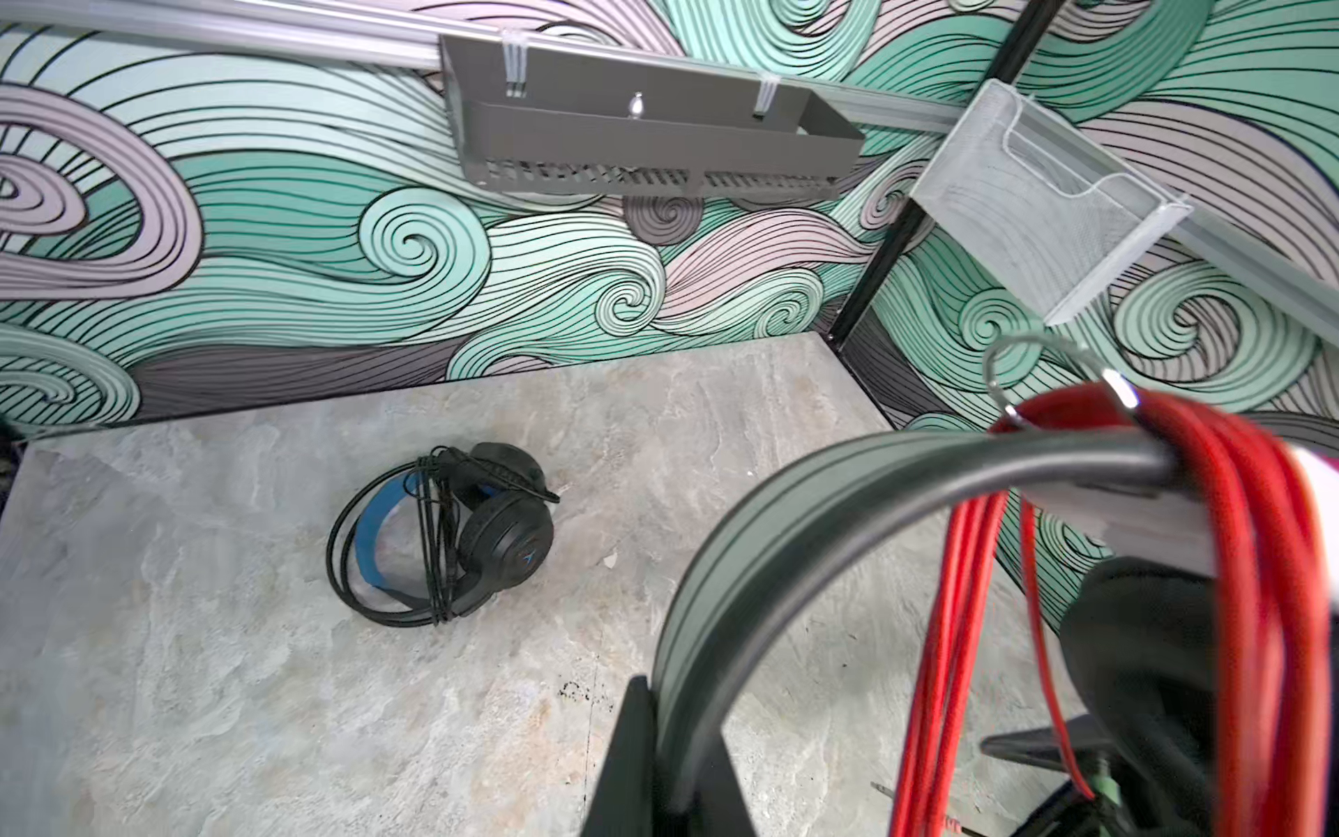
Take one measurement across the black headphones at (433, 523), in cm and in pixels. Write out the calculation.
True size: about 17.9 cm
Edge pixels: (400, 466), (482, 604)
Size in pixels = sqrt((482 - 400)^2 + (604 - 466)^2) = 161 px
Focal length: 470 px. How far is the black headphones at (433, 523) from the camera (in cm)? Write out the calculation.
Distance = focal length * true size / size in pixels = 470 * 17.9 / 161 = 52.3 cm
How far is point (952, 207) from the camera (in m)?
0.671
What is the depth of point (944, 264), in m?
0.783
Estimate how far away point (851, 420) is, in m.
0.818
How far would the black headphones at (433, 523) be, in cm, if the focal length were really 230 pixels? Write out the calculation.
Distance = focal length * true size / size in pixels = 230 * 17.9 / 161 = 25.6 cm
